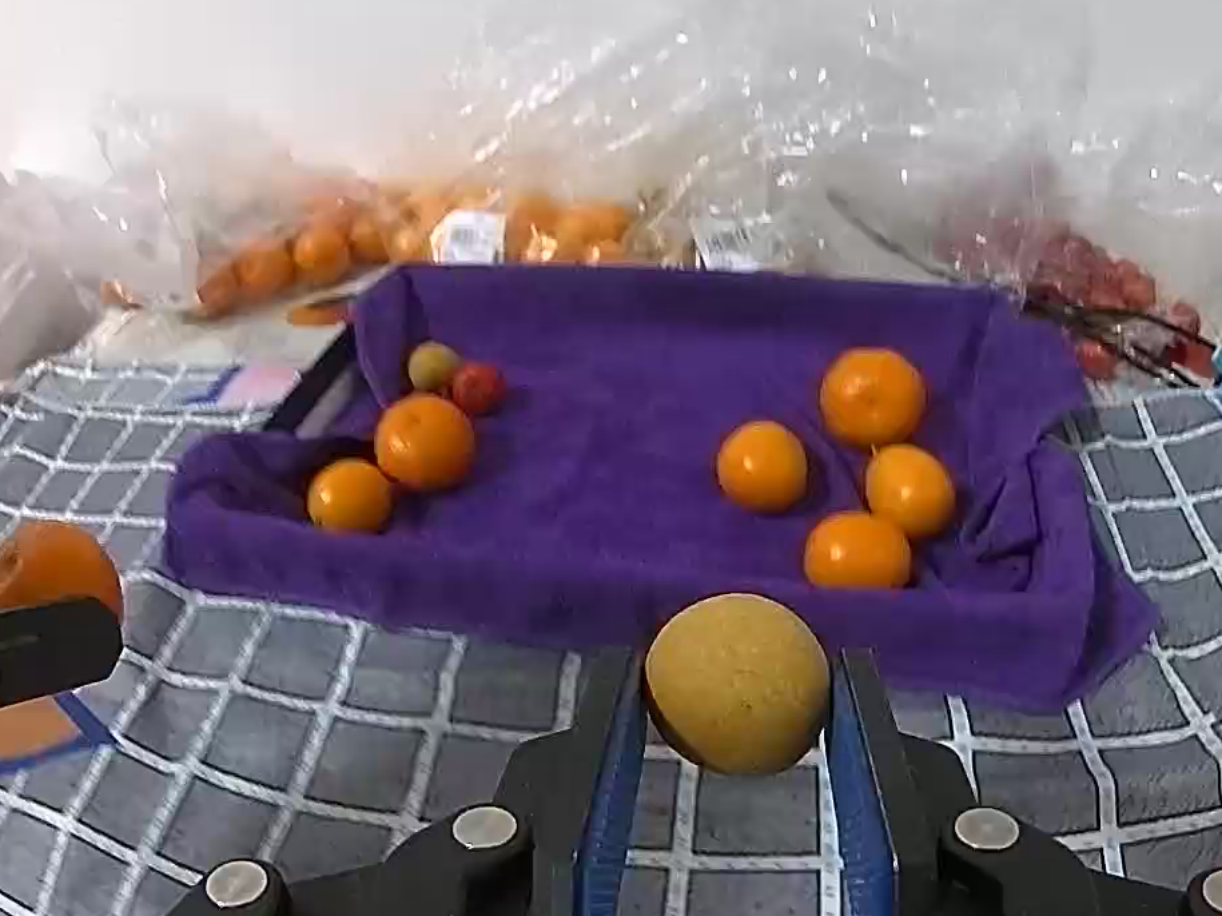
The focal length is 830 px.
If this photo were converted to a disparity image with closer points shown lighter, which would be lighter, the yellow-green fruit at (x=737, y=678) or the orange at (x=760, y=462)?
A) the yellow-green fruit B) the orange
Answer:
A
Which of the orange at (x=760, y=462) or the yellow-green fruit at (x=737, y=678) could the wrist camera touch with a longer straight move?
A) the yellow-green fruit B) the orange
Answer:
B
